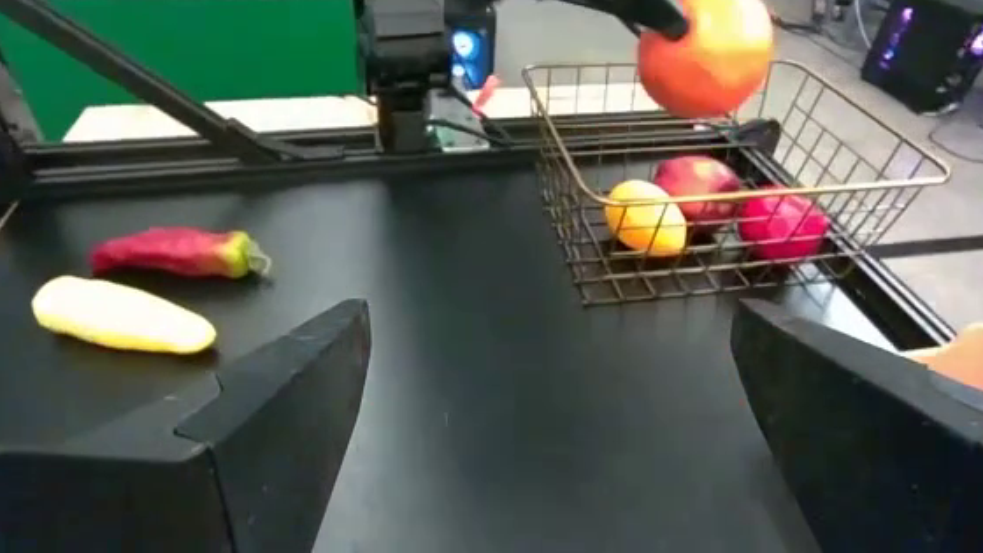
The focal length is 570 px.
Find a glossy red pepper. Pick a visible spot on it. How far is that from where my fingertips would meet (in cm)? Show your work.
Where the fingertips would meet: pixel (565, 329), depth: about 10.9 cm
Glossy red pepper: pixel (181, 251), depth: about 43.2 cm
Ahead = object depth - fingertip depth = 43.2 - 10.9 = 32.3 cm
Right of the fingertips: about -26.1 cm
Down from the fingertips: about -0.4 cm
Total distance = sqrt(ahead^2 + right^2 + down^2) = sqrt(32.3^2 + (-26.1)^2 + (-0.4)^2) = 41.5 cm
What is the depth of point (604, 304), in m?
0.457
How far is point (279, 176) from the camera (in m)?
0.557
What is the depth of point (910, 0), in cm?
275.4
